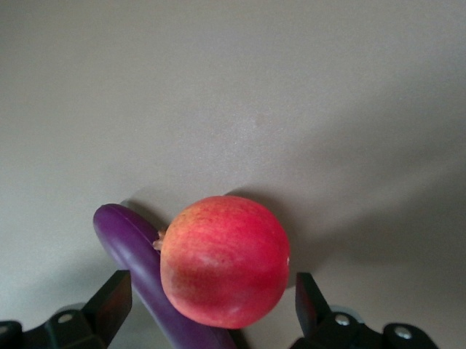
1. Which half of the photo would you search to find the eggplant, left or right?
left
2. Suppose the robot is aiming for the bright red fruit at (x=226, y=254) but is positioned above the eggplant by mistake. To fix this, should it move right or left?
right
